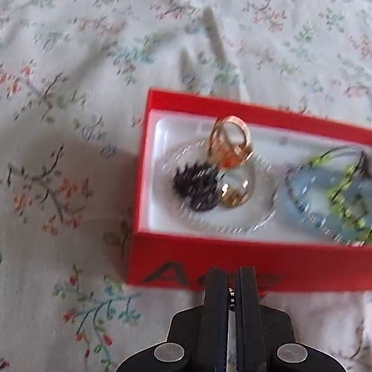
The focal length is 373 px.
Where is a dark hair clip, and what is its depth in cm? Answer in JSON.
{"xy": [196, 186], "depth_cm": 18.1}
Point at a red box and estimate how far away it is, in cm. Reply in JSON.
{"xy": [285, 270], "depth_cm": 17.9}
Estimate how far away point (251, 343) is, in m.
0.080
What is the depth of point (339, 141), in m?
0.239
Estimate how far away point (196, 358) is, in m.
0.075
